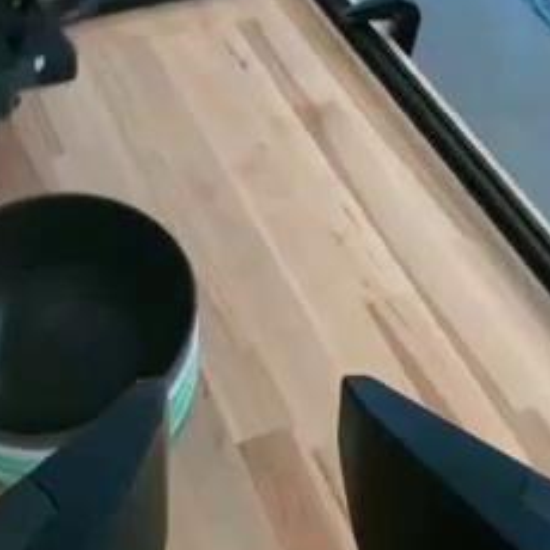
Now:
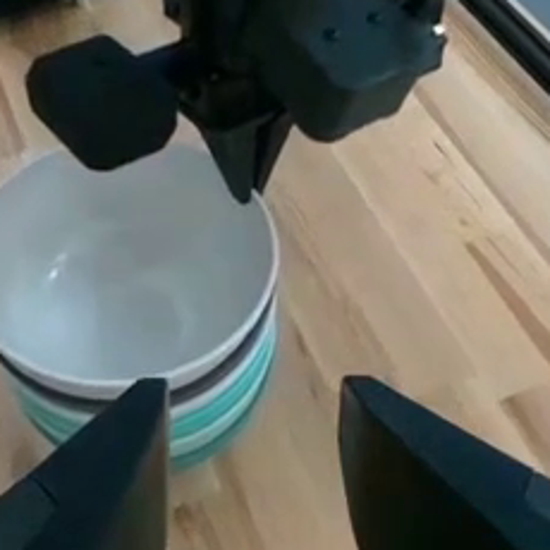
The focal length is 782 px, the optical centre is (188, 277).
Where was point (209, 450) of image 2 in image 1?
hidden
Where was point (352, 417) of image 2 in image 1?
on the gripper
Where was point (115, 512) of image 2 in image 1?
on the gripper
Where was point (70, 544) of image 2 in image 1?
on the gripper
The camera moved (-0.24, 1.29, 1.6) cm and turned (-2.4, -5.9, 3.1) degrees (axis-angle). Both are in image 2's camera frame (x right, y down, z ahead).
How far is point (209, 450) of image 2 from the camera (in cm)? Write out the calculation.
Same point in image 1: hidden, so can't triangulate
Depth ~ 41.7 cm
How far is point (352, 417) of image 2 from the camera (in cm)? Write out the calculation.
Same point in image 1: it moves with the camera, so can't triangulate
Depth ~ 9.9 cm
